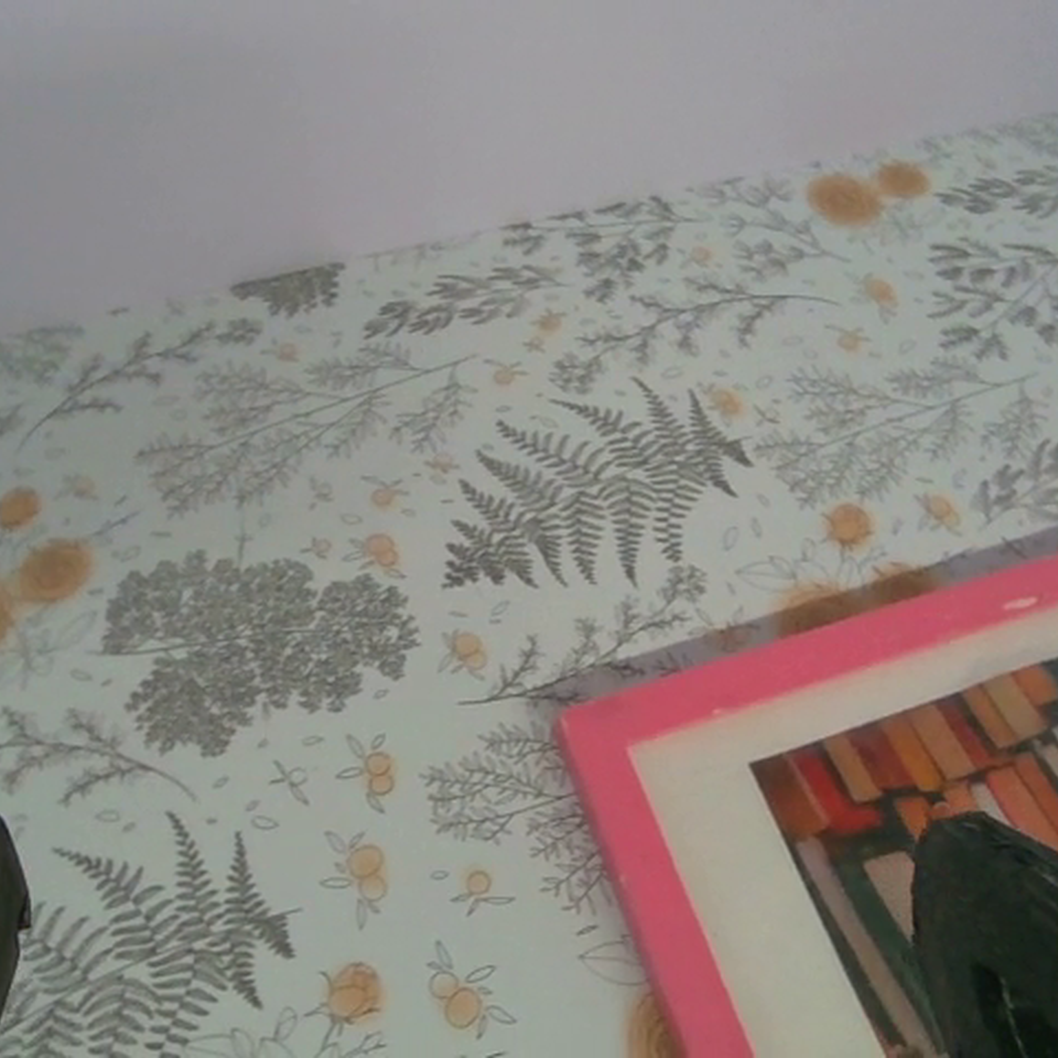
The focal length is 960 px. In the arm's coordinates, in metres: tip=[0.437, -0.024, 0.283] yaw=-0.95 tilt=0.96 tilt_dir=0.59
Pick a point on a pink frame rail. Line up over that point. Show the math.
Pink frame rail: at (721, 688)
Spot straight below the gripper: (435, 1019)
Gap right in the picture ≈ 0.111 m
Gap up in the picture ≈ 0.115 m
Picture right, in the arm's axes = (cos(yaw), sin(yaw)) = (cos(-0.95), sin(-0.95)) = (0.582, -0.813)
Picture up, in the arm's axes = (-sin(yaw), cos(yaw)) = (0.813, 0.582)
Move = gap right * picture right + gap up * picture up = 0.111 * (0.582, -0.813) + 0.115 * (0.813, 0.582) = (0.158, -0.023) m
New position = tip + move = (0.437, -0.024) + (0.158, -0.023) = (0.595, -0.047) m
Distance to move = sqrt(0.158^2 + (-0.023)^2) = 0.160 m
Lined up to begin with (within 0.02 m)? 0.160 >= 0.02, so no
